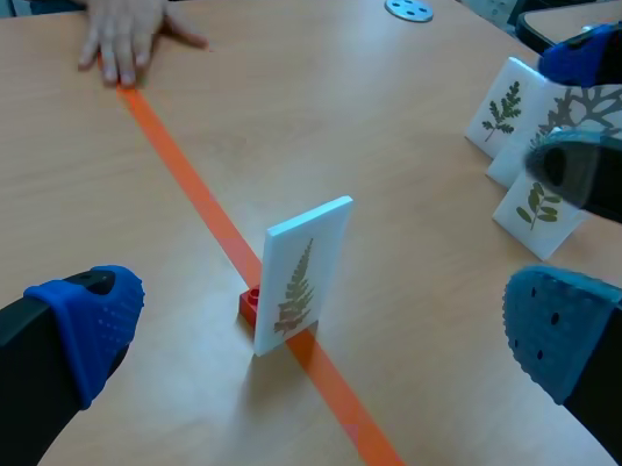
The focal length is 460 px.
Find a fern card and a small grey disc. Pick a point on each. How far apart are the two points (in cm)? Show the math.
Fern card: pixel (302, 245), depth ~ 24.2 cm
Small grey disc: pixel (412, 9), depth ~ 67.0 cm
Gap across the image ~ 40.8 cm
Depth gap = 67.0 - 24.2 = 42.8 cm
Total distance = sqrt(gap across the image**2 + depth gap**2) = sqrt(40.8**2 + 42.8**2) = 59.1 cm
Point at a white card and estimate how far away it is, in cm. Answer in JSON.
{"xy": [507, 102], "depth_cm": 45.1}
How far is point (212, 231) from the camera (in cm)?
35.7
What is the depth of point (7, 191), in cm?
34.9
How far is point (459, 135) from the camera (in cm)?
49.6
